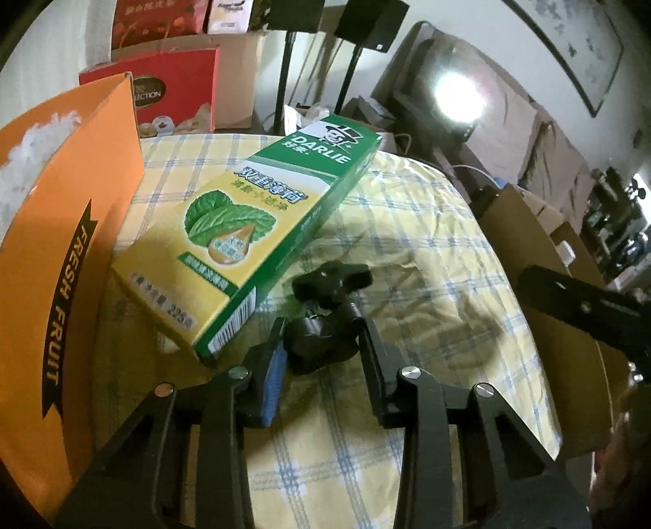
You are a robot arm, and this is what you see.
Tell me whether pixel 334,230 is closer to the camera than pixel 364,339. Answer yes or no.

No.

what is distance of pixel 384,245 to the camera
Measure in centimetres. Leave out the unit.

19.1

Pixel 469,262 is how far from the camera? Measure in centimetres. Leave out the unit.

20.9

what depth is pixel 478,311 at
Measure in centimetres. Leave out the unit.

17.8

